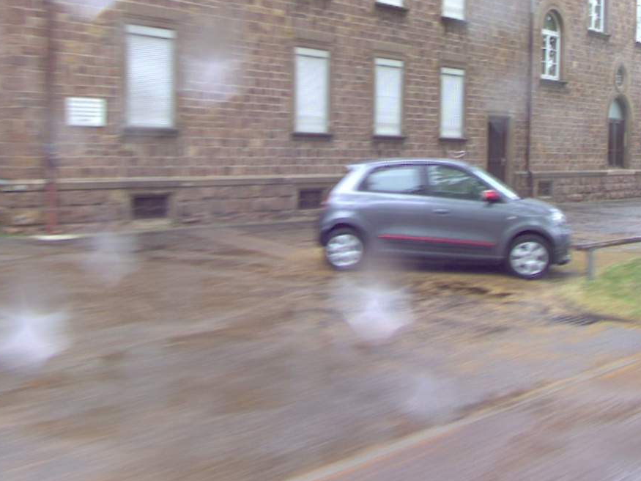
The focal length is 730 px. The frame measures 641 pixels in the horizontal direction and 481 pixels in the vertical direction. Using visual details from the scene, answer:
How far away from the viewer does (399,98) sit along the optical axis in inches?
747

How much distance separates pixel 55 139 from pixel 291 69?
5.84 metres

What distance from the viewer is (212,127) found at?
15.1m

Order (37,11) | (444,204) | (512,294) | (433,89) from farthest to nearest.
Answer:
(433,89) > (37,11) > (444,204) > (512,294)

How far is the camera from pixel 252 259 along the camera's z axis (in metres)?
10.7

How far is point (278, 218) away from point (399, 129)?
4.66 metres

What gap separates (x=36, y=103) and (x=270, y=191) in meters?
5.53

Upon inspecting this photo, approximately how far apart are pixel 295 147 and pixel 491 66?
8.05 m

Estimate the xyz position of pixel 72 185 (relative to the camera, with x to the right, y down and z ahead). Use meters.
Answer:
(-4.51, -0.96, 13.04)

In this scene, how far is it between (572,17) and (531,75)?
3479 millimetres

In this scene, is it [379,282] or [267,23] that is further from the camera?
[267,23]

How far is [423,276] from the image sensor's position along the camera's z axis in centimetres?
978

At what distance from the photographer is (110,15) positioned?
13.3 metres

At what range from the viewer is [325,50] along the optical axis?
1704cm

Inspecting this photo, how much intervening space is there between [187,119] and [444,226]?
6.83 m

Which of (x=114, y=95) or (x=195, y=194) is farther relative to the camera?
(x=195, y=194)

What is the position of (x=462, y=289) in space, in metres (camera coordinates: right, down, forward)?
(1.73, 0.56, 9.05)

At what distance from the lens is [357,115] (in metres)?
18.0

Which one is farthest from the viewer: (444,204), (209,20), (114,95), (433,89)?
(433,89)

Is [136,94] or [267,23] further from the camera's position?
[267,23]

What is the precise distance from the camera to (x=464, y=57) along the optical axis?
20718 mm

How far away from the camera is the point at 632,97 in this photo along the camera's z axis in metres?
27.9

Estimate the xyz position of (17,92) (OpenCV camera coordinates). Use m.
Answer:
(-5.28, -2.47, 12.26)
